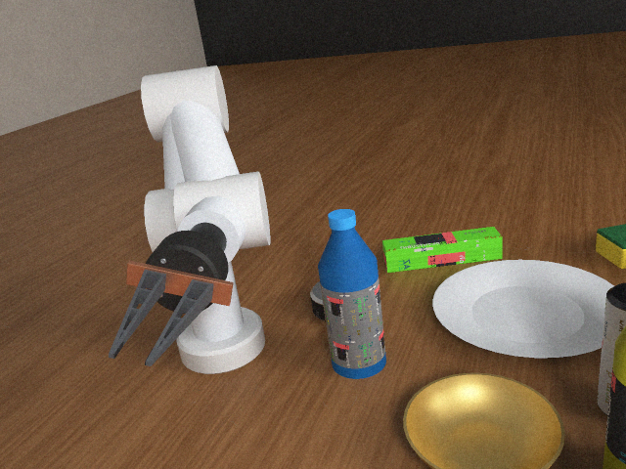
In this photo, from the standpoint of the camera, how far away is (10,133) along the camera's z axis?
254.1 cm

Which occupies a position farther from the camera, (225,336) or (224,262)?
(225,336)

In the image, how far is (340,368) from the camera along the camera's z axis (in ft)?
2.223

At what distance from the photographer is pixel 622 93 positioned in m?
1.760

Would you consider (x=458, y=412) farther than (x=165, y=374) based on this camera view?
No

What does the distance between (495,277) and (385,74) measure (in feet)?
6.620

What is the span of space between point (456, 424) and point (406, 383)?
8.6 cm

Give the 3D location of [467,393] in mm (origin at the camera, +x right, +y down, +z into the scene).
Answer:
(162, 167, 597)

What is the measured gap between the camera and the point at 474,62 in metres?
2.669

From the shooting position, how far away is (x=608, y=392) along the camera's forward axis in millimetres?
554

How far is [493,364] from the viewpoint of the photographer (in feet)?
2.180

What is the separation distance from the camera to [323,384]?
0.672 m

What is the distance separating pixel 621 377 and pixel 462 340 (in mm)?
276

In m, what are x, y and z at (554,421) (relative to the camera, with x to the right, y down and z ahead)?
(0.225, 0.175, 0.531)

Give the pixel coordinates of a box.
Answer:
(442, 249)

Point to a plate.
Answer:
[524, 308]

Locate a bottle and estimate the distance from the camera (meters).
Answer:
[351, 300], 0.630 meters

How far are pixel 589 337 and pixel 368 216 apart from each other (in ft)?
1.730

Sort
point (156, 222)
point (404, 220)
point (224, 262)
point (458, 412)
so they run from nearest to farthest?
point (224, 262)
point (458, 412)
point (156, 222)
point (404, 220)

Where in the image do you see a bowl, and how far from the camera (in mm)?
(483,424), 576 mm

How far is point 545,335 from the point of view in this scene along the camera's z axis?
69.6 centimetres
